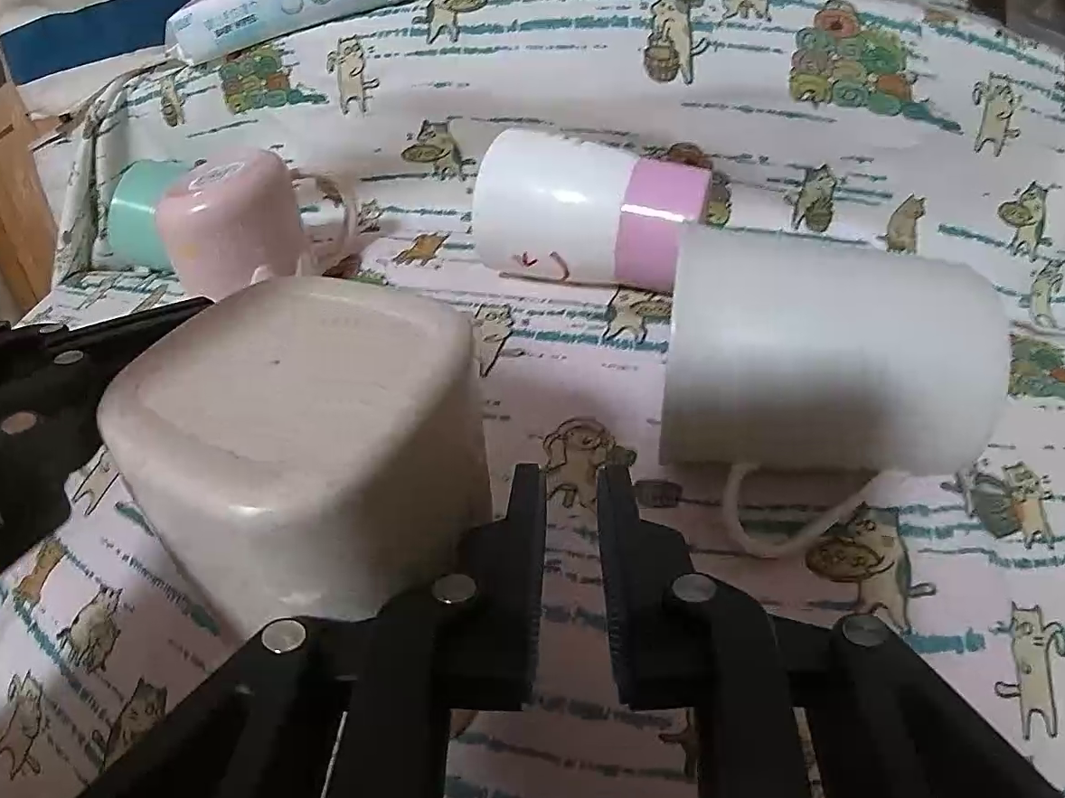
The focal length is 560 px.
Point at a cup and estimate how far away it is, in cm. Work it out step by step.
Pixel: (559, 210)
Endpoints: (573, 281), (600, 144)
Span in the image = sqrt((600 - 573)**2 + (281 - 144)**2) = 140 px
Real span ~ 6.7 cm
Distance from the camera = focal length * real span / span in the image = 560 * 6.7 / 140 = 26.8 cm
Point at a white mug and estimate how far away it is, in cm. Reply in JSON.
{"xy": [810, 352], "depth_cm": 14.2}
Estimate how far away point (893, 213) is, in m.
0.300
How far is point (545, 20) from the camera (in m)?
0.270
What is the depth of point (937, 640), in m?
0.124
